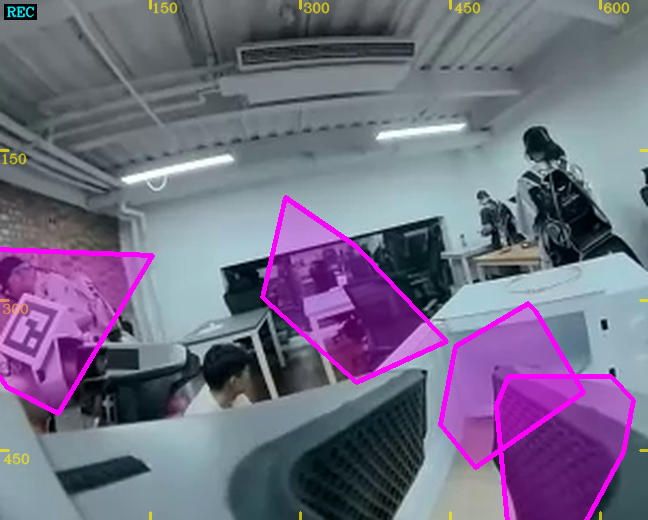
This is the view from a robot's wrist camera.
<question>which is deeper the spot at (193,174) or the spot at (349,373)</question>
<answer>The spot at (193,174), it's more distant.</answer>
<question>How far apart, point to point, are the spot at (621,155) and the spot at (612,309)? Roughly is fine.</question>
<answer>I get 312 cm.</answer>
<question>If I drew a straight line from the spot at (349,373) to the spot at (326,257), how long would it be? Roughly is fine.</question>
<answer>I'd say 193 cm.</answer>
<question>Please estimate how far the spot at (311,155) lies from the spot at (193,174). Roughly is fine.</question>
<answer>It comes to 156 cm.</answer>
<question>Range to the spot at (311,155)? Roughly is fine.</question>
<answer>About 437 cm from the camera.</answer>
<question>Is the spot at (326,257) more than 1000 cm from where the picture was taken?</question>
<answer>nope</answer>
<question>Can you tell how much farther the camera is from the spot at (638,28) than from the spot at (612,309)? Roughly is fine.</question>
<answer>Depth difference is 105 cm.</answer>
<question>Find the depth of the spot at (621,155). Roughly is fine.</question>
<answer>212 cm.</answer>
